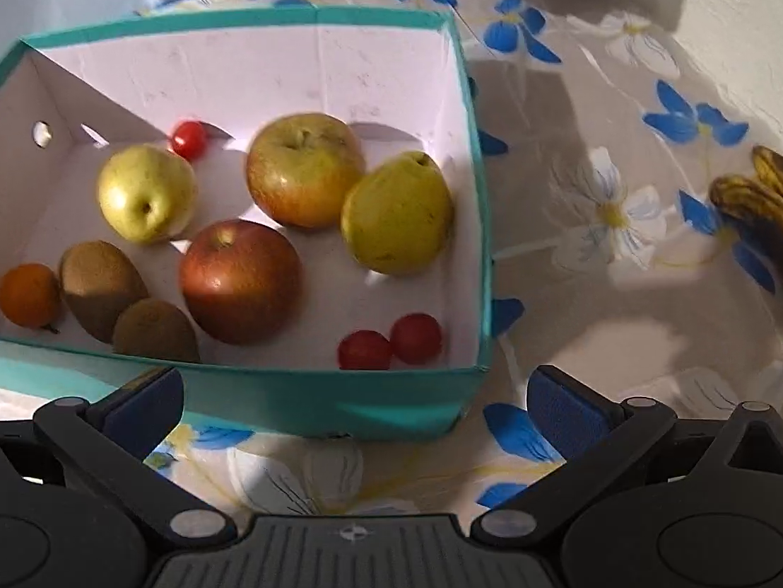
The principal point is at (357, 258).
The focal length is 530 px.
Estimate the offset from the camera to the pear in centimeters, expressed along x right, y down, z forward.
(2.2, -1.5, 25.8)
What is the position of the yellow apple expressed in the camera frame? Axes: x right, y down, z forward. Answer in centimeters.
(-11.7, -2.9, 28.3)
